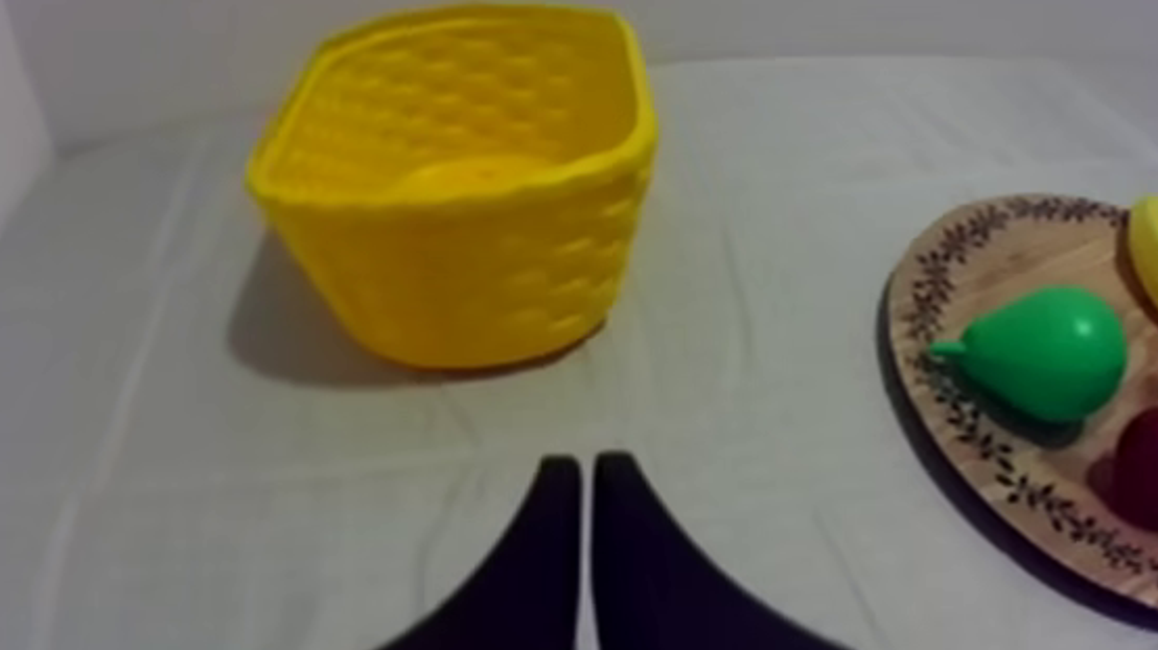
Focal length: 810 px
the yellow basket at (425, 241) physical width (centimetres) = 18
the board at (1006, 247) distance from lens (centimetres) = 45
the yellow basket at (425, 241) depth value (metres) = 0.34
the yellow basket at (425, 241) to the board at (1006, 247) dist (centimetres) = 35
